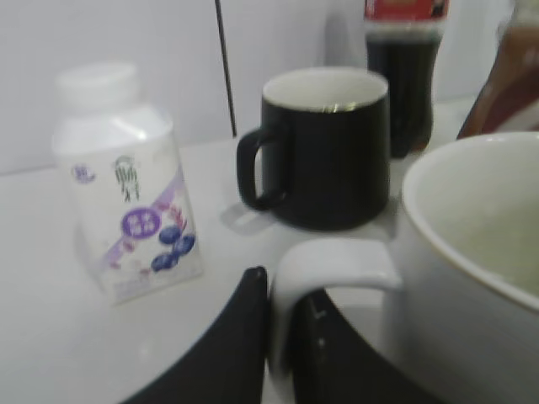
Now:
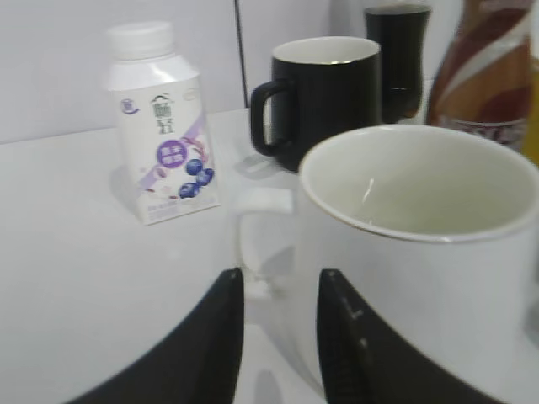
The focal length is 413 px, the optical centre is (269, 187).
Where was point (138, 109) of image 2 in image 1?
[96, 176]
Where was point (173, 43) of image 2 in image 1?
[141, 91]
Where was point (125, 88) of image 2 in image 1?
[78, 152]
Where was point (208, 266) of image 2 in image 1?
hidden
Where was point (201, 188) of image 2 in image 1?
[180, 258]
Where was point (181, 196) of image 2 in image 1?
[155, 269]
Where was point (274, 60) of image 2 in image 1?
[264, 102]
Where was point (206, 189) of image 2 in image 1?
[186, 258]
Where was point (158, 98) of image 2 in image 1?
[121, 161]
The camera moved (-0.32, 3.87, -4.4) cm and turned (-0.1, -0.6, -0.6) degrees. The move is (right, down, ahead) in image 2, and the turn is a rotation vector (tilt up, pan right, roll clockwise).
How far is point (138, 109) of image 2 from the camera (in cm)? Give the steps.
In image 1: (96, 176)
Lens distortion: small
Corrected for the turn = (96, 176) rotated by (0.1, 0.6, 0.6) degrees = (101, 174)
Parallax in y = 174 − 109 = 65 px
Pixels from centre = 174 − 187 = -13 px
Depth = (focal length × move down − pixels from centre × move ahead) / parallax = (413 × 3.87 − (-13) × (-4.4)) / 65 = (1598.31 − 57.2) / 65 = 1541.11 / 65 = 23.7 cm
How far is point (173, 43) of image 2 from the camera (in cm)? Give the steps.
In image 1: (141, 91)
Lens distortion: small
Corrected for the turn = (141, 91) rotated by (0.1, 0.6, 0.6) degrees = (147, 89)
Parallax in y = 89 − 43 = 46 px
Pixels from centre = 89 − 187 = -98 px
Depth = (focal length × move down − pixels from centre × move ahead) / parallax = (413 × 3.87 − (-98) × (-4.4)) / 46 = (1598.31 − 431.2) / 46 = 1167.11 / 46 = 25.4 cm
